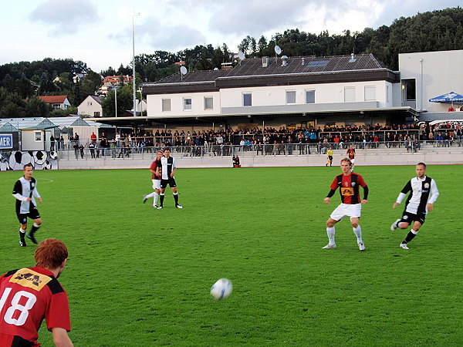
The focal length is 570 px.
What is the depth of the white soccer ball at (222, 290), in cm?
765.2
